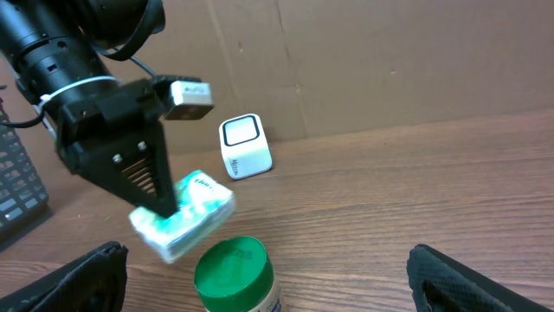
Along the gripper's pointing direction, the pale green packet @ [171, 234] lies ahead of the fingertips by 0.099 metres.
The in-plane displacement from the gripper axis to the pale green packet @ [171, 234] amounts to 0.080 metres left and 0.074 metres down.
